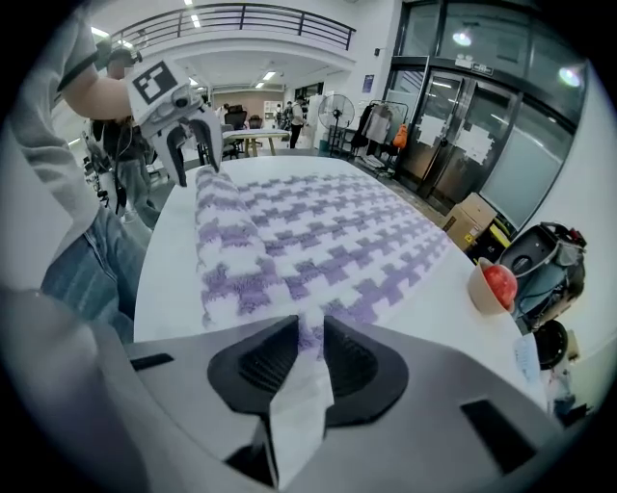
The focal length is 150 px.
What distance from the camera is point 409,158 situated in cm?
370.0

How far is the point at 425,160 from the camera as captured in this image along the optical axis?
3216 mm

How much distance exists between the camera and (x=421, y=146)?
3179 millimetres

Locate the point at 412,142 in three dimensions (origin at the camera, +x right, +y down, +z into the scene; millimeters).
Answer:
(3261, -3148, 3399)

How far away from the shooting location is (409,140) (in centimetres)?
346.3

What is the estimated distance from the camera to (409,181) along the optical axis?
3.960 metres

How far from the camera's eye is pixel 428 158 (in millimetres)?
3110

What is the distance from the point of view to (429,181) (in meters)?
3.309

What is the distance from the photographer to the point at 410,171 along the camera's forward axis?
382.5 centimetres

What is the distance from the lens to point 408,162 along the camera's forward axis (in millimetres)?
3772
